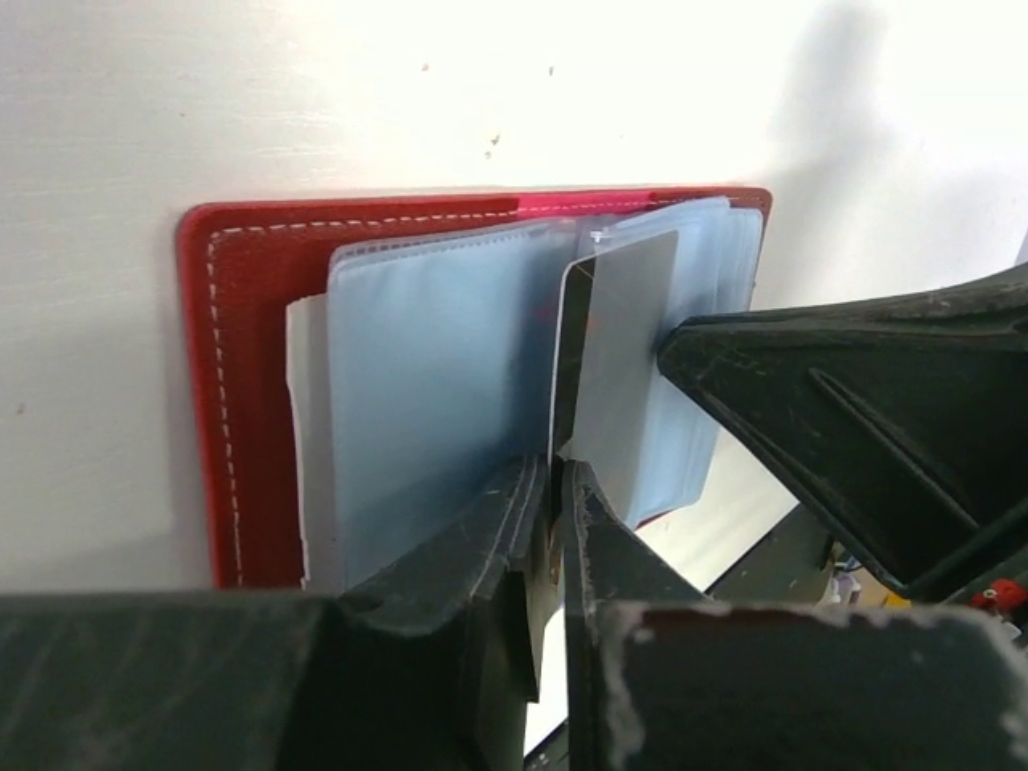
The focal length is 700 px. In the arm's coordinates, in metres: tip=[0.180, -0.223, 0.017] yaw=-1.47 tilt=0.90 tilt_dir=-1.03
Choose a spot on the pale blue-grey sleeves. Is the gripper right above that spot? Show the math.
Pale blue-grey sleeves: pixel (418, 387)
Spot straight below the gripper: (509, 445)
Offset right in the image ≈ -0.026 m
Offset up in the image ≈ 0.030 m
Image right, in the arm's axes = (cos(yaw), sin(yaw)) = (cos(-1.47), sin(-1.47)) = (0.101, -0.995)
Image up, in the arm's axes = (-sin(yaw), cos(yaw)) = (0.995, 0.101)
Move = offset right × image right + offset up × image up = -0.026 × (0.101, -0.995) + 0.030 × (0.995, 0.101) = (0.027, 0.029) m
Target = tip + move = (0.180, -0.223) + (0.027, 0.029) = (0.207, -0.194) m
Length of the move = √(0.027² + 0.029²) = 0.040 m
Lined up (within 0.02 m)? 0.040 ≥ 0.02, so no
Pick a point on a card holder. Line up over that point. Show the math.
Card holder: pixel (248, 387)
Spot straight below the gripper: (509, 445)
Offset right in the image ≈ -0.052 m
Offset up in the image ≈ 0.040 m
Image right, in the arm's axes = (cos(yaw), sin(yaw)) = (cos(-1.47), sin(-1.47)) = (0.101, -0.995)
Image up, in the arm's axes = (-sin(yaw), cos(yaw)) = (0.995, 0.101)
Move = offset right × image right + offset up × image up = -0.052 × (0.101, -0.995) + 0.040 × (0.995, 0.101) = (0.035, 0.056) m
Target = tip + move = (0.180, -0.223) + (0.035, 0.056) = (0.215, -0.167) m
Length of the move = √(0.035² + 0.056²) = 0.066 m
Lined up before the move (within 0.02 m)? 0.066 ≥ 0.02, so no
